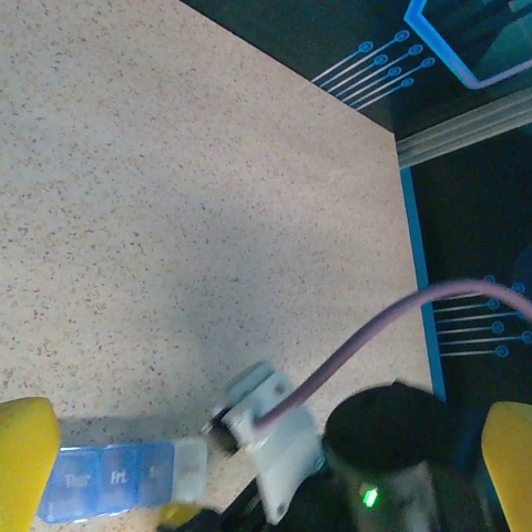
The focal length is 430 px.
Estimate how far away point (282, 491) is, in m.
0.249
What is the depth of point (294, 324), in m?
0.459
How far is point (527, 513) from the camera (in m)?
0.080
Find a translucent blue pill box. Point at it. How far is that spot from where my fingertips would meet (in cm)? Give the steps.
Where the fingertips would meet: at (268, 423), depth ≈ 9.3 cm
Translucent blue pill box: at (113, 479), depth ≈ 28.4 cm
Ahead = object depth - fingertip depth = 28.4 - 9.3 = 19.1 cm
Right of the fingertips ≈ -10.0 cm
Down from the fingertips ≈ 10.8 cm
Distance = √(ahead² + right² + down²) = √(19.1² + (-10.0)² + 10.8²) = 24.1 cm
